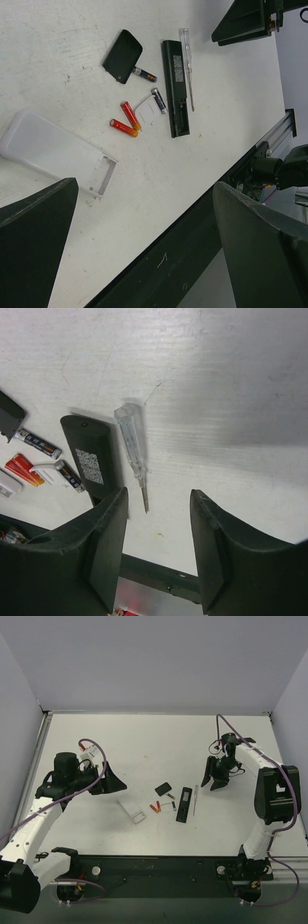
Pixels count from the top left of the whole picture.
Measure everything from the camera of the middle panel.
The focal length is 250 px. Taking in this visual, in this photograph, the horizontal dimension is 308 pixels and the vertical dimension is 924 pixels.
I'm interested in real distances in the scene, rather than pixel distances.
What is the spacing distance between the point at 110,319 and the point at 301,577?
5.16 inches

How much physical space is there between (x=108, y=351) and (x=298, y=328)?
9.3 centimetres

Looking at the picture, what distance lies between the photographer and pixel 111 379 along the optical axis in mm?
153

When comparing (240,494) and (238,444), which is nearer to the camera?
(238,444)

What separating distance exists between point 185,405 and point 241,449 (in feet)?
0.146

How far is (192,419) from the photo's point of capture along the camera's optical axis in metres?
0.151

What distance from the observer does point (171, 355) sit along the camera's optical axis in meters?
0.126

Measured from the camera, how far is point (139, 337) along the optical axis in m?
0.126

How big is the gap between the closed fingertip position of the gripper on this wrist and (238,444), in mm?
57

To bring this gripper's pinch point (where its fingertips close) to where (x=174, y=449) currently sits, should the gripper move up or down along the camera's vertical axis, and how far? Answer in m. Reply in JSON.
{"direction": "up", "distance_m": 0.027}

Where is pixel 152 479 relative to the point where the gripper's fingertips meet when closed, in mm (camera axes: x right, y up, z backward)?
(-4, 4, -66)

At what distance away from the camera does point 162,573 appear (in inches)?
16.15

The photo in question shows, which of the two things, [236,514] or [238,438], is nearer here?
[238,438]

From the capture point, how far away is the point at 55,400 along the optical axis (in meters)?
0.188

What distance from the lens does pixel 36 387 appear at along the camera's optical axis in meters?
0.185

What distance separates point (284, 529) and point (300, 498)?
44mm

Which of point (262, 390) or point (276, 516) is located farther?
point (276, 516)

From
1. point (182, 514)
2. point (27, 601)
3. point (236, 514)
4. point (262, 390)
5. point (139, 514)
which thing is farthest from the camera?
point (139, 514)

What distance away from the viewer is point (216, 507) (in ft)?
0.357

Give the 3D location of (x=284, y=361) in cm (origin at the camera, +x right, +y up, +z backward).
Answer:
(5.7, 4.4, -10.7)

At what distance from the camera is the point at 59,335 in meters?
0.144

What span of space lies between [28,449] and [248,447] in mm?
219

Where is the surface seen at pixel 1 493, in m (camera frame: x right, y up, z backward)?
(-0.210, -0.043, -0.354)

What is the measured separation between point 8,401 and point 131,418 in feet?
0.377

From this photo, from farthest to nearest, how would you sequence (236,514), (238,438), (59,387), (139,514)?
(139,514) → (236,514) → (59,387) → (238,438)

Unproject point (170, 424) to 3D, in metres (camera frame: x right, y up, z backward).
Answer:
(0.011, 0.024, -0.161)

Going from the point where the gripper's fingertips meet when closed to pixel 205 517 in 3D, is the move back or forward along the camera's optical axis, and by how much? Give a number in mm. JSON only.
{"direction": "back", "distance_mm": 52}
